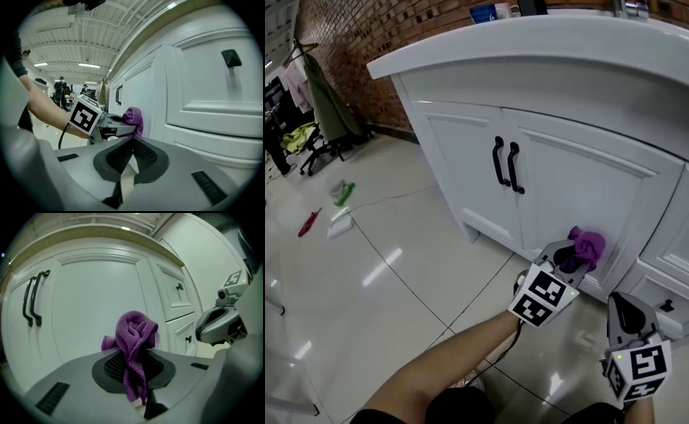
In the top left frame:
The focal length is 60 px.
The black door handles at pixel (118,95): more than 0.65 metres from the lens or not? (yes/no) no
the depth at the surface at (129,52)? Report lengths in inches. 10.7 inches
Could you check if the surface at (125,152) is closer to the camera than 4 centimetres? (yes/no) no
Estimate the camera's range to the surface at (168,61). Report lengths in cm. 12.1 centimetres
